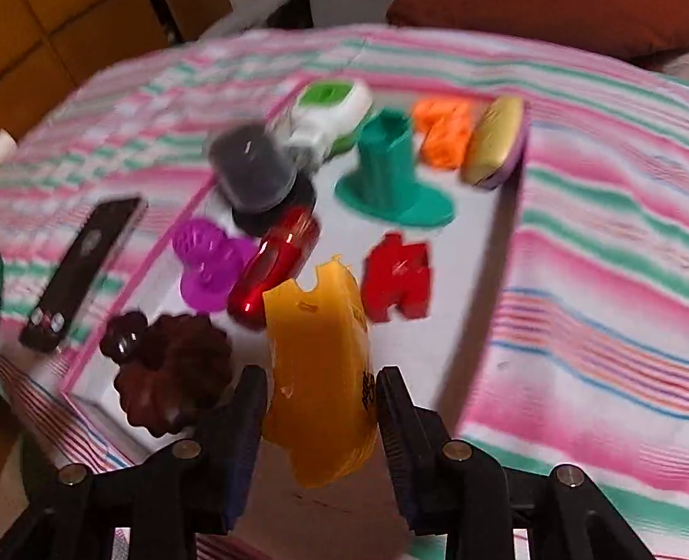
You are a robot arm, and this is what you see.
(1) Is it the spot at pixel (462, 240) or the spot at pixel (333, 91) that's closer to the camera?
Solution: The spot at pixel (462, 240).
(2) Is the spot at pixel (173, 55) less than 800 millimetres away from where the picture was taken?
Solution: Yep.
(3) Depth ordering question: the spot at pixel (614, 426) in front of the spot at pixel (637, 149) relative to the camera?
Solution: Yep.
(4) What is the direct line distance between the spot at pixel (319, 418) and the spot at pixel (333, 91), in mm? A rough figure will do.
Solution: 221 millimetres.
(5) Find the distance between the spot at pixel (273, 344) and the camera. Report lengths in mm. A rough figure will do.
Solution: 114 millimetres.
